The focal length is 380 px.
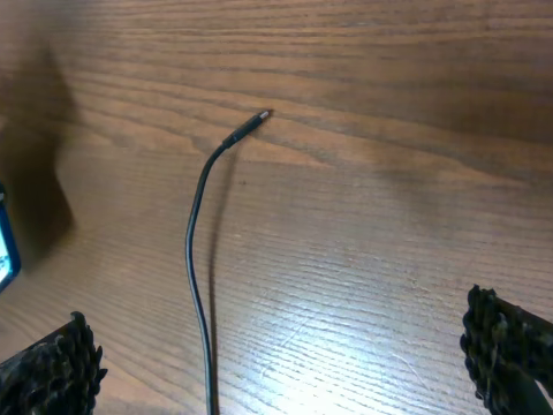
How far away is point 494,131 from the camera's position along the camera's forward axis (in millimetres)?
201

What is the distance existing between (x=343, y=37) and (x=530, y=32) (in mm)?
100

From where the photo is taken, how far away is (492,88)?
203 millimetres

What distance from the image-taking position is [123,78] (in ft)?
1.001

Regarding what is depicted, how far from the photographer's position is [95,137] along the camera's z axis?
31.3 centimetres

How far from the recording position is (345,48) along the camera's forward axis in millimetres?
236

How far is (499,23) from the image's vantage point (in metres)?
0.204

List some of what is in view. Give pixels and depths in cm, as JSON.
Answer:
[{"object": "charger", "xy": [190, 231], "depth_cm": 26.1}]

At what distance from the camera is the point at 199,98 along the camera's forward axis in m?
0.275

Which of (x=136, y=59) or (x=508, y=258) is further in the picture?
(x=136, y=59)

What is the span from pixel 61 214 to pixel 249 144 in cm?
18.8

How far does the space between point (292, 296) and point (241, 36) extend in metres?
0.184

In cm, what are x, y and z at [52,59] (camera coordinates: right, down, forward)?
(-21.0, -13.9, 34.2)

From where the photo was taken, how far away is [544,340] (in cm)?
7.6

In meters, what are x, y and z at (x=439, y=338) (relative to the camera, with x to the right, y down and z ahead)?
(0.088, 0.070, 0.203)

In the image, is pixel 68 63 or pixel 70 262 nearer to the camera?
pixel 70 262

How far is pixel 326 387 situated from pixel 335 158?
0.138 m

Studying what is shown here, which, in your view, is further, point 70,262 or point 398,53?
point 70,262
